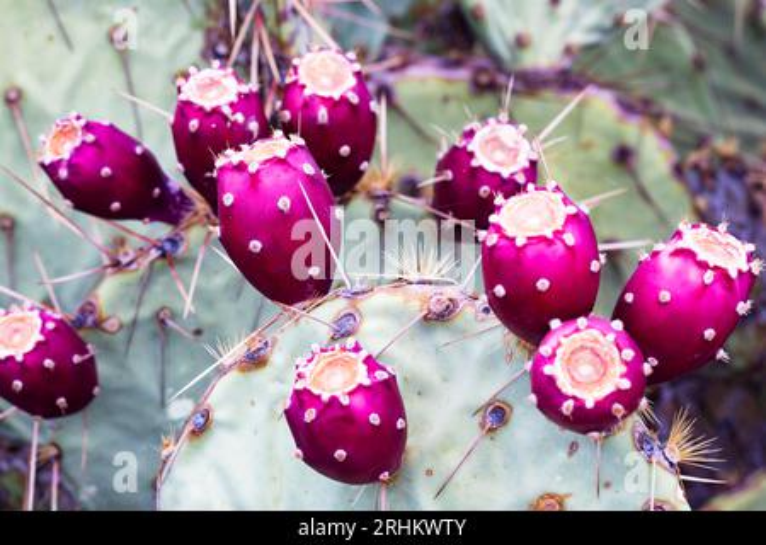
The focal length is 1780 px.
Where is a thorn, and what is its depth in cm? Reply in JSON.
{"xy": [126, 68], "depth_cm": 78.2}
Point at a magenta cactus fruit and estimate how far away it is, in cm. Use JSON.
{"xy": [278, 218], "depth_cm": 62.1}
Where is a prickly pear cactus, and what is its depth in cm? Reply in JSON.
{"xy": [434, 418], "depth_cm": 62.3}
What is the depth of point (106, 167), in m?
0.70
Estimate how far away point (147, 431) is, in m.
0.77
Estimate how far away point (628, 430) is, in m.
0.60
